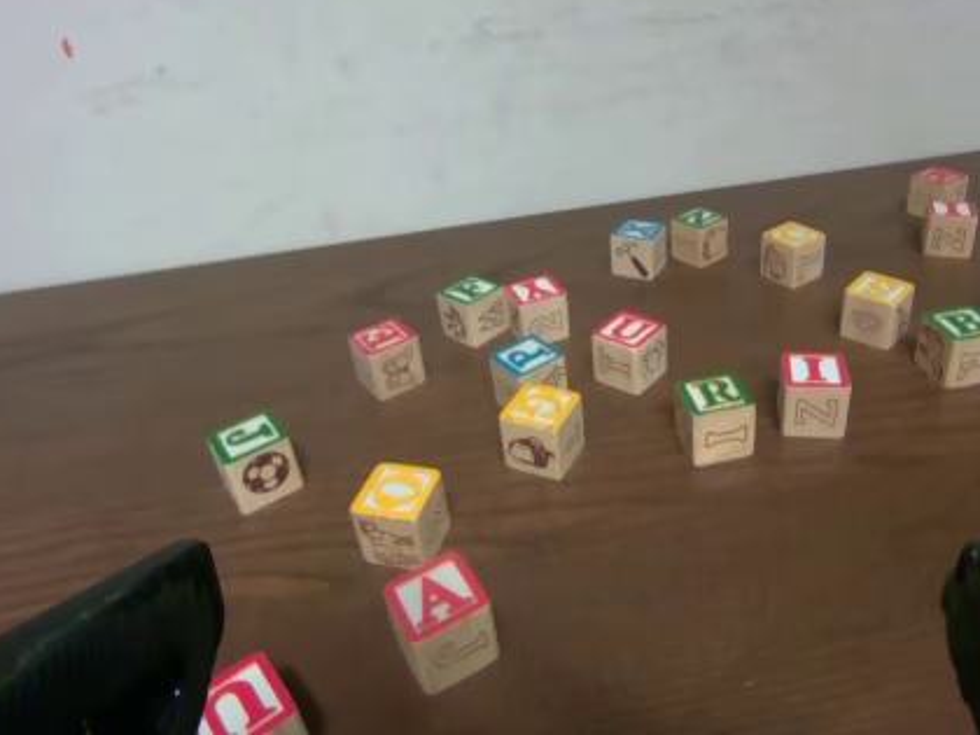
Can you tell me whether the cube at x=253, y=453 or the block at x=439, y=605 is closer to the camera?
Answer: The block.
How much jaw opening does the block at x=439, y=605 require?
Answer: Approximately 1.2 inches.
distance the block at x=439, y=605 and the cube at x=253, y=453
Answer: Approximately 5.2 inches.
